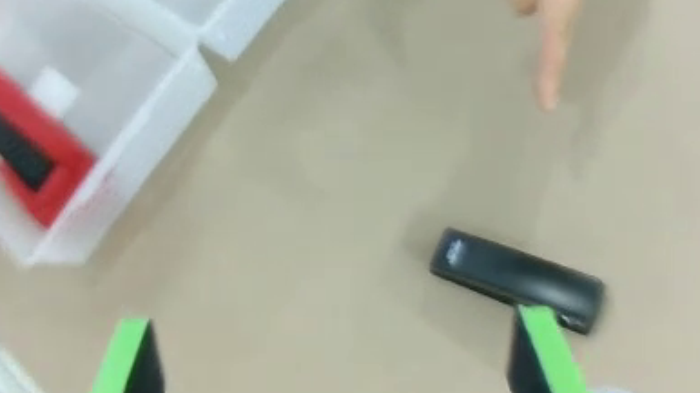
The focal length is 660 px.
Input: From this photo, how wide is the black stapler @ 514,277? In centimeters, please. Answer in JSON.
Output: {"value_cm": 3.4}
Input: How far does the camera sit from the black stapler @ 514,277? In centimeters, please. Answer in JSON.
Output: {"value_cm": 39.1}
